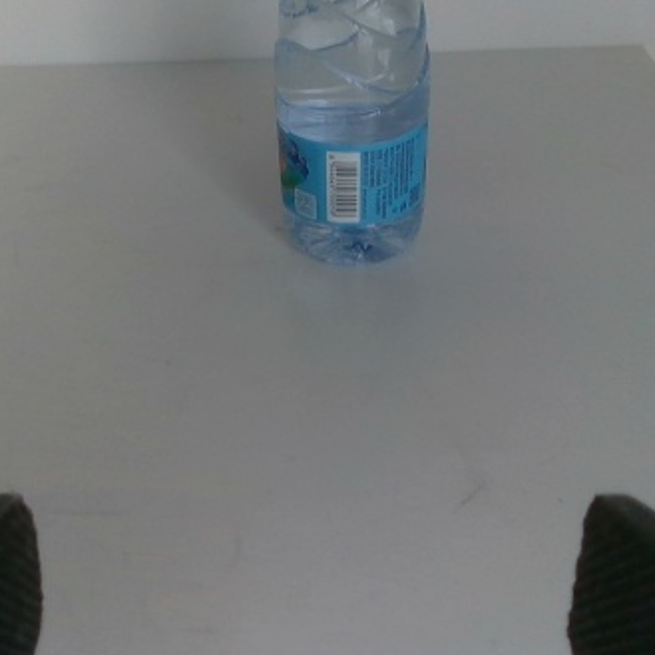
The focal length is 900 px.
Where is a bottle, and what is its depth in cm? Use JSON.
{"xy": [355, 136], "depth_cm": 37.2}
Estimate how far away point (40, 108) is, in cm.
57.9
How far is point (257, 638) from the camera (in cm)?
25.9
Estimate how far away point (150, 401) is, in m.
0.34
